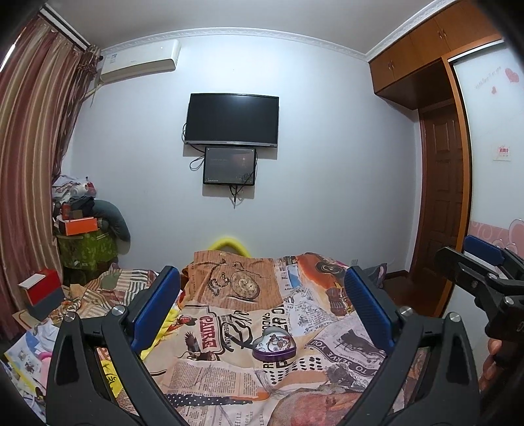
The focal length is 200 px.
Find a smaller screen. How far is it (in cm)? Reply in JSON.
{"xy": [229, 165], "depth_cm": 149.6}
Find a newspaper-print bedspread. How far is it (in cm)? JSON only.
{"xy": [209, 376], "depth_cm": 29.3}
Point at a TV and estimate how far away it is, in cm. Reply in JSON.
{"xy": [232, 119], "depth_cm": 145.7}
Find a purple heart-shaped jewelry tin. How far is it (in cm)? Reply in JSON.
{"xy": [274, 347], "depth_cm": 39.0}
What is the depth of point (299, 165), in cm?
164.4
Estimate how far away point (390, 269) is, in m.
1.949
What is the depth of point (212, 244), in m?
1.617
